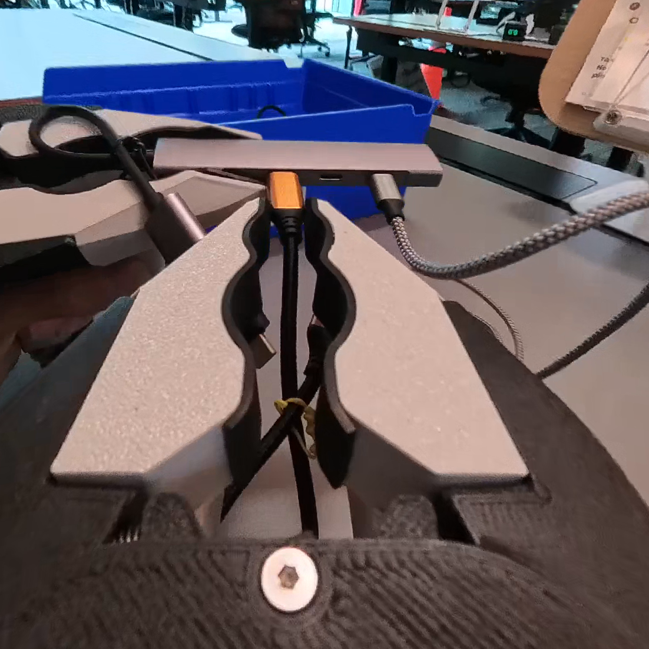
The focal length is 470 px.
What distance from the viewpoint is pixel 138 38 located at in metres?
0.994

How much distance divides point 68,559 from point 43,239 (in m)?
0.110

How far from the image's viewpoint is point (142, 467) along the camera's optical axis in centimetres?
6.6

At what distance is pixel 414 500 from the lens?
0.066m

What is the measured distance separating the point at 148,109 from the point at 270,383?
33.7 cm

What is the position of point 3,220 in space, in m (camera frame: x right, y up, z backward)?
(-0.103, 0.034, -0.139)

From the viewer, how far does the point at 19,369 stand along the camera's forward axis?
0.248 metres

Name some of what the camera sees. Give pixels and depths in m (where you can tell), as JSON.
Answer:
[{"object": "braided cable", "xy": [519, 252]}, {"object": "orange plug", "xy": [285, 191], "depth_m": 0.148}, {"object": "hub", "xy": [295, 157], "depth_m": 0.162}]

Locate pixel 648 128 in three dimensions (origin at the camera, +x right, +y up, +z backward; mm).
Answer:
(234, 148, -348)

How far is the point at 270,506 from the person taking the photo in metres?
0.211

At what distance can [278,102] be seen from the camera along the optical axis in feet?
1.663

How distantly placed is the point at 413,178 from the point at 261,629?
0.152m

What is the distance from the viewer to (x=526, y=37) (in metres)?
1.648

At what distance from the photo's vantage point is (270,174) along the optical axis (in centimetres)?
15.6
